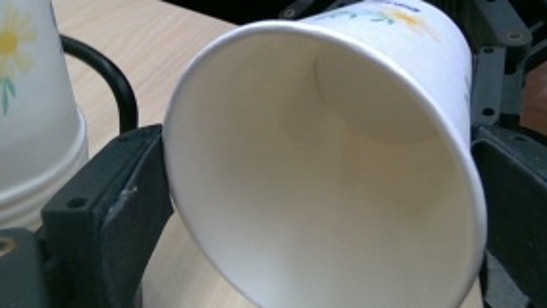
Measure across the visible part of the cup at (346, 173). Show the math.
Physical size ~ 6.3 cm
Edges: (172, 189), (473, 162)
Apparent size = sqrt((473 - 172)**2 + (189 - 162)**2) = 302 px
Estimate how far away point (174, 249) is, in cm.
24.5
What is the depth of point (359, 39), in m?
0.069
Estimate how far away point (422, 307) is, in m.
0.086
